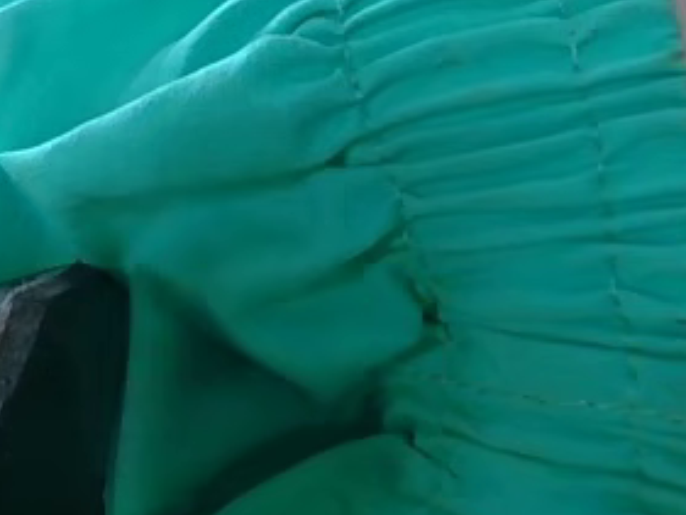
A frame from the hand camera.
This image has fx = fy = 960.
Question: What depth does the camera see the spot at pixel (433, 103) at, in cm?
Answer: About 8.1 centimetres.

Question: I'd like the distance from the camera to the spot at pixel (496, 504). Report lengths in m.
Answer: About 0.076 metres.

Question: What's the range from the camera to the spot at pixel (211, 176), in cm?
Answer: About 8.6 centimetres.

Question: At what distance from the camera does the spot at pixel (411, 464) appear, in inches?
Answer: About 3.1 inches.

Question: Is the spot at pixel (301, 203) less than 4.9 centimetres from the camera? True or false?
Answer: False.

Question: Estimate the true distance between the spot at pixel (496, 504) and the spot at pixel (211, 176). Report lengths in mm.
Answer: About 37 millimetres.

